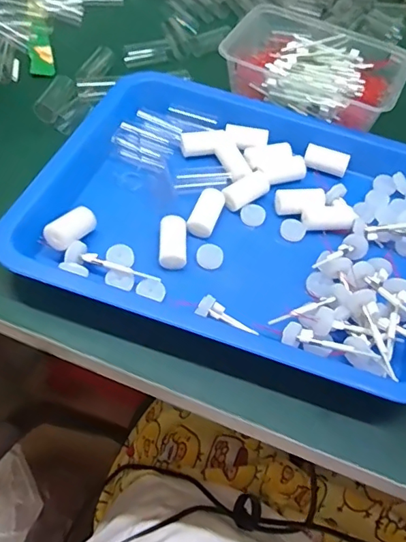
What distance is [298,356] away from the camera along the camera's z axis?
33.8 centimetres

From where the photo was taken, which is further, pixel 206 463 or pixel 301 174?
pixel 206 463

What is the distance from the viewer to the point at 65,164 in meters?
0.423

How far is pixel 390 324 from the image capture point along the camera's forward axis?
1.128ft

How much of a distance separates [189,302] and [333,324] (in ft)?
0.344

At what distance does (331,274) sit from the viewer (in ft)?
1.263

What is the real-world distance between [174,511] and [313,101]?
0.411 metres

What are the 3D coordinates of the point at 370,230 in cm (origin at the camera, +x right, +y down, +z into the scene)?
(14.0, -3.3, 41.6)

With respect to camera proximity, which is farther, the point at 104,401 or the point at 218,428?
the point at 104,401

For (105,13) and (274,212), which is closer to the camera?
(274,212)

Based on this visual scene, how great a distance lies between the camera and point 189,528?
44.9 cm

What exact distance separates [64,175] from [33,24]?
0.275m

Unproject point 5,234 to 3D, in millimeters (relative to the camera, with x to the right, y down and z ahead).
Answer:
(-140, -25, 370)

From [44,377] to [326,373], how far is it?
84.5 centimetres

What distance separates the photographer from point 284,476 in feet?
1.702

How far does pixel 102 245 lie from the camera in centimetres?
39.7

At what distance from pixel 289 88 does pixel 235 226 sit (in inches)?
6.21

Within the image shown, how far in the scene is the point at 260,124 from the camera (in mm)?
484

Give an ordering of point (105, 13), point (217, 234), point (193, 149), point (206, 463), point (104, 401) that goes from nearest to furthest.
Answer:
point (217, 234) < point (193, 149) < point (206, 463) < point (105, 13) < point (104, 401)

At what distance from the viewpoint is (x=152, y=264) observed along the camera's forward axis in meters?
0.398

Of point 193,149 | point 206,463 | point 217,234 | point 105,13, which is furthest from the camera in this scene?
point 105,13

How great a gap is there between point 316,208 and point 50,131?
0.256 m

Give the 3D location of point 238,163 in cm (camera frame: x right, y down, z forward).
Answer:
(3.2, -9.4, 45.6)
